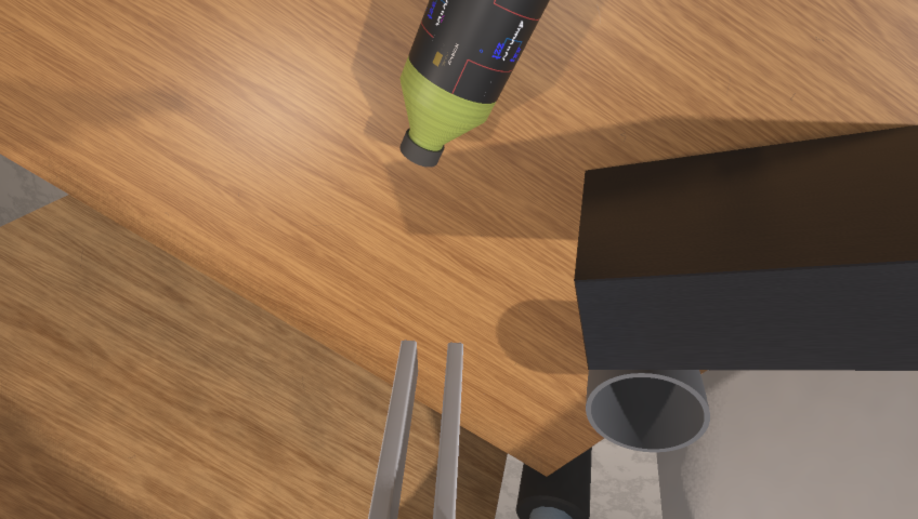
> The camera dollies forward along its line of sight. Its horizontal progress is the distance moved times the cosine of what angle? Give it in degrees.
roughly 53°
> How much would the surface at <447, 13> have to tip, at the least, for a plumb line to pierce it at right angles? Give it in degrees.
roughly 26°
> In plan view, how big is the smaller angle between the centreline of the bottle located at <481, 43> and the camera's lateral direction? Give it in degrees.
roughly 64°
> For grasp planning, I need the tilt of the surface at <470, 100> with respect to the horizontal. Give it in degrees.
roughly 36°
